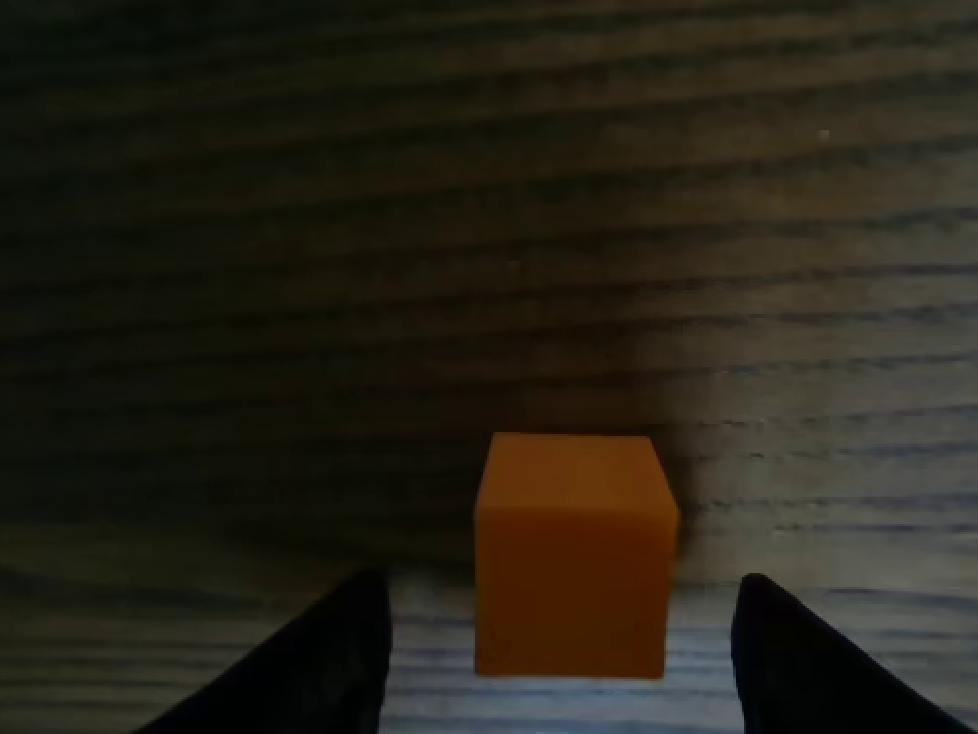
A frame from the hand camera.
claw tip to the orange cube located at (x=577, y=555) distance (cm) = 1.8
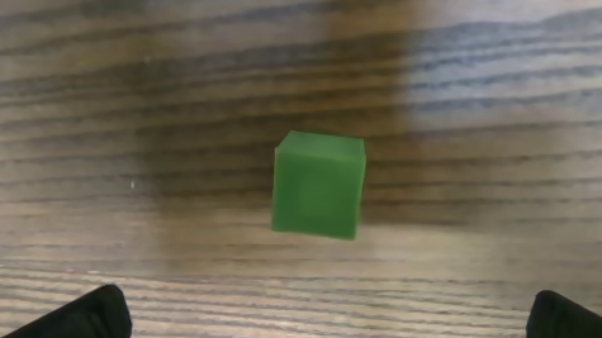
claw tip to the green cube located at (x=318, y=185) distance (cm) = 3.8
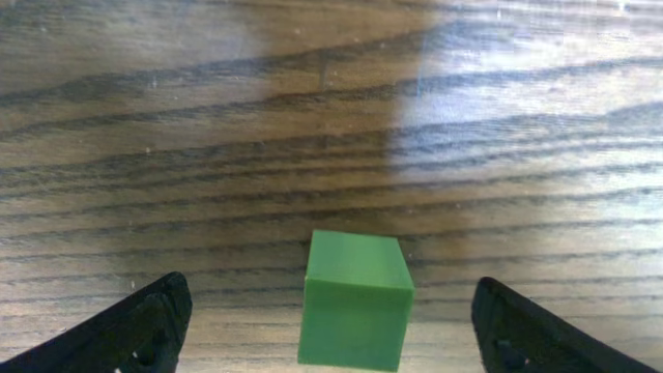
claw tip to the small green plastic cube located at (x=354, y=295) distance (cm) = 2.0
